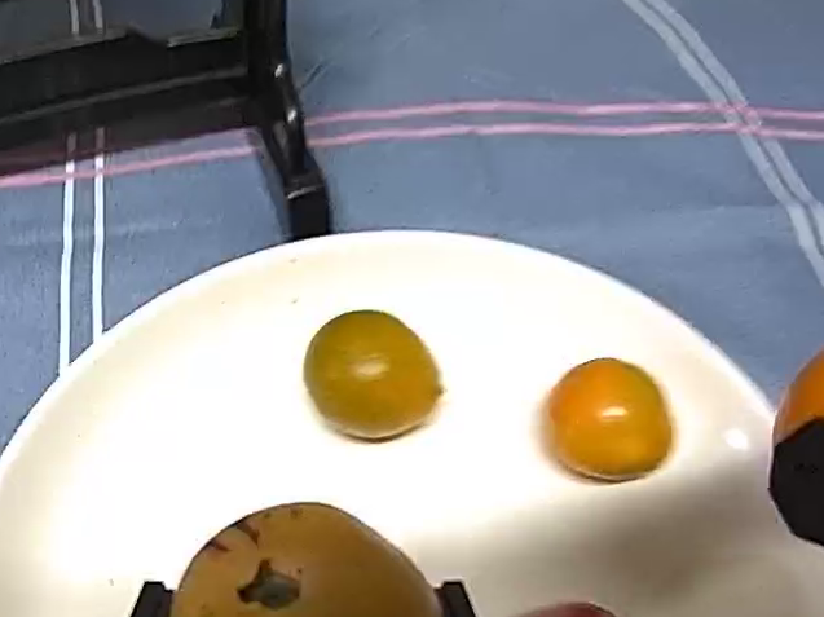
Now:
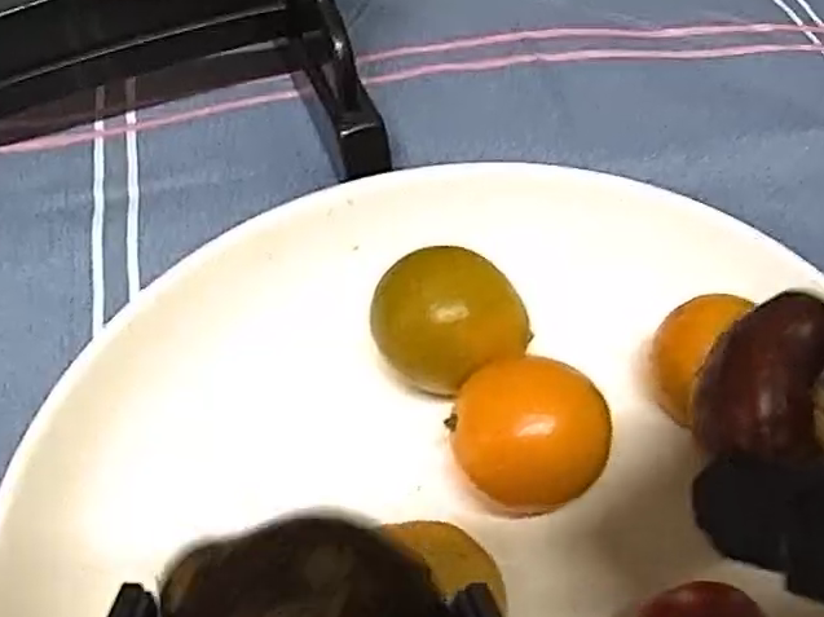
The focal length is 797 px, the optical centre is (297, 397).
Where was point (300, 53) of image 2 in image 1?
[257, 111]
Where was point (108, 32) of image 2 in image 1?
[83, 84]
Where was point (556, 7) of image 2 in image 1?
[495, 80]
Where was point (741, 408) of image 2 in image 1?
moved
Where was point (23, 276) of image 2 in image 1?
out of view
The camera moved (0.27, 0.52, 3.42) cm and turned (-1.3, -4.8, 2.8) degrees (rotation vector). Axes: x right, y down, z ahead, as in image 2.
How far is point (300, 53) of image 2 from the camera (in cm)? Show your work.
In image 1: (257, 111)
Lens distortion: too large to triangulate
Depth by eye ≈ 28.0 cm
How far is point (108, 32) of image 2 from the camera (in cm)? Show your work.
In image 1: (83, 84)
Lens distortion: too large to triangulate
Depth by eye ≈ 26.6 cm
